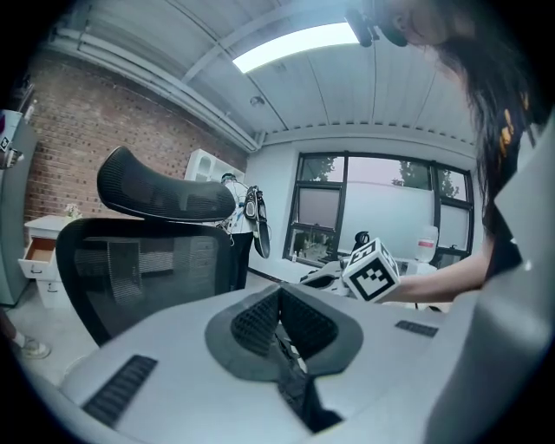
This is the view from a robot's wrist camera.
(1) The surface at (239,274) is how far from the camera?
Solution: 1.44 m
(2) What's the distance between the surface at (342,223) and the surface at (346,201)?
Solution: 0.37 m
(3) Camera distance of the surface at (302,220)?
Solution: 2.44 m
